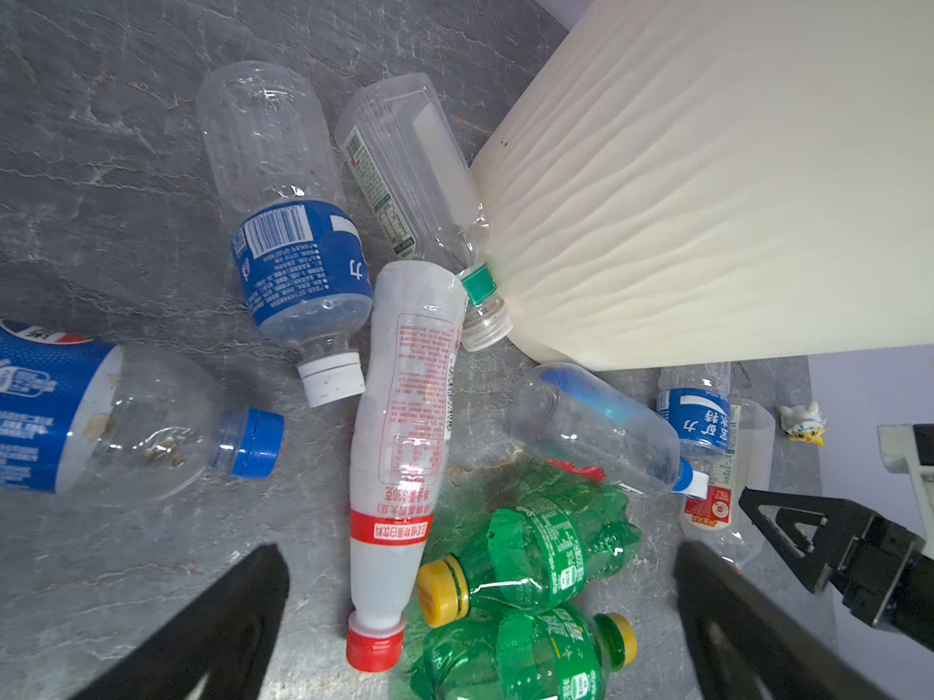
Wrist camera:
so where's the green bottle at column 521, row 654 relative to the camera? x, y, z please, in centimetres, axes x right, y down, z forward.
(2.8, 16.5, 22.4)

